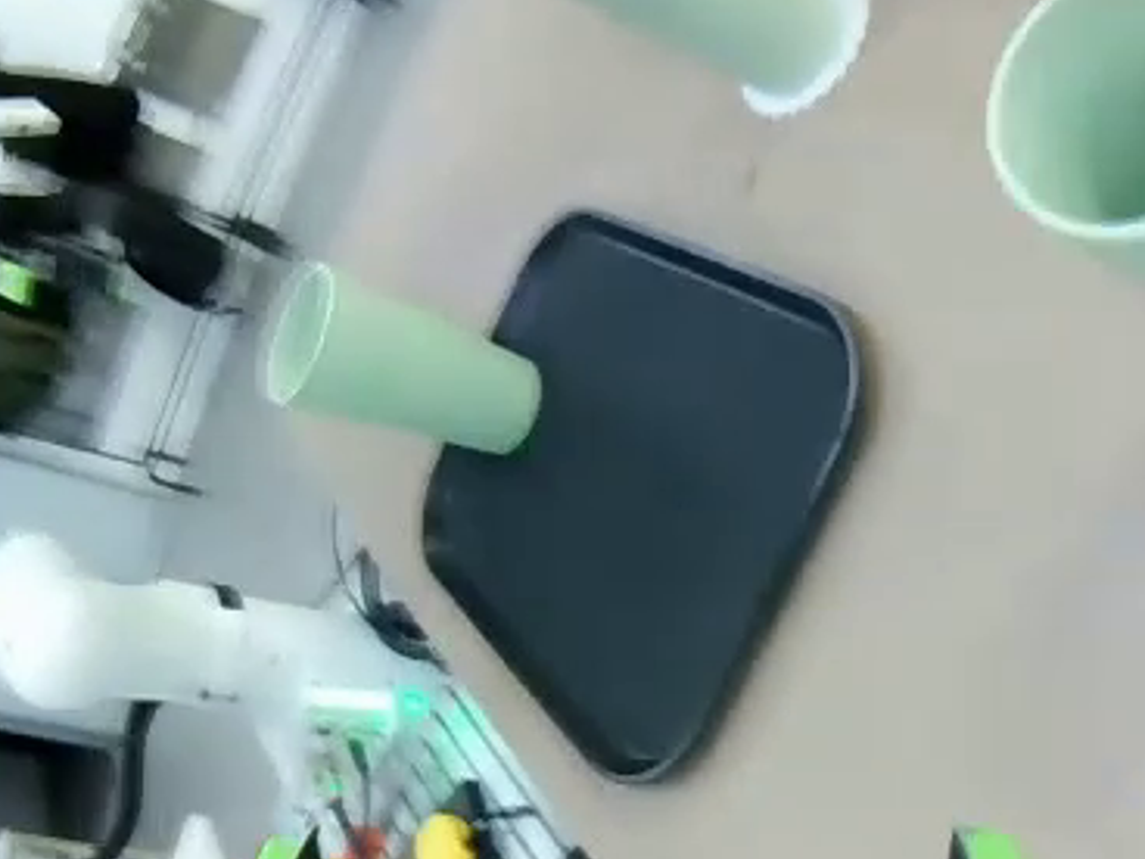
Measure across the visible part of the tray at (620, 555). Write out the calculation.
Real size ≈ 26.2 cm
Edges: (536, 698), (729, 263)
Size in the image = √((729 - 536)² + (698 - 263)²) = 476 px
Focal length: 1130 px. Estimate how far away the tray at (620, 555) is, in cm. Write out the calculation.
Depth = focal length · real size / size in the image = 1130 · 26.2 / 476 = 62.2 cm
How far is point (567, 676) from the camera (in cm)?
63.2
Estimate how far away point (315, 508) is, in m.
3.20
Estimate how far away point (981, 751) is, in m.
0.42
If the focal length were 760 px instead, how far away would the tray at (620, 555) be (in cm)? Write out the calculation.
Depth = focal length · real size / size in the image = 760 · 26.2 / 476 = 41.8 cm
